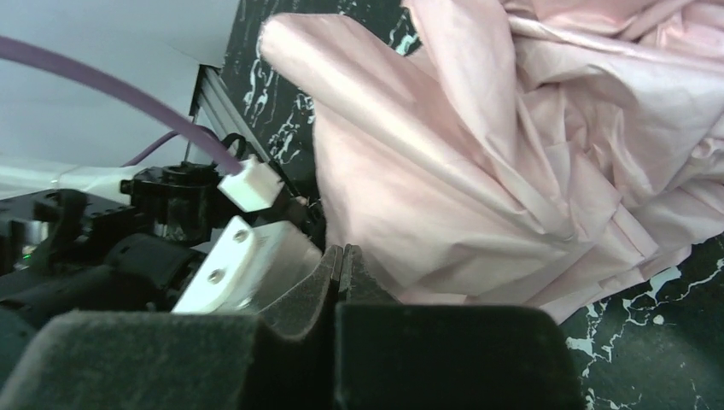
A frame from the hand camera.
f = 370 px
- Assess if the point at [680, 392] is at a larger distance from the camera than the point at [633, 158].
- yes
- Is it the point at [390, 219] or the point at [140, 131] that's farther from the camera?
- the point at [140, 131]
- Which is nearer to the camera, would you say: the point at [547, 110] or the point at [113, 304]?
- the point at [547, 110]
- Check whether the distance from the camera to the point at [128, 329] exceeds 6 cm.
- no
- What distance separates the point at [680, 392] from the point at [390, 219]?
- about 16.4 cm
- What's the 3D distance the point at [113, 304] to the point at [633, 158]?
- about 23.9 cm
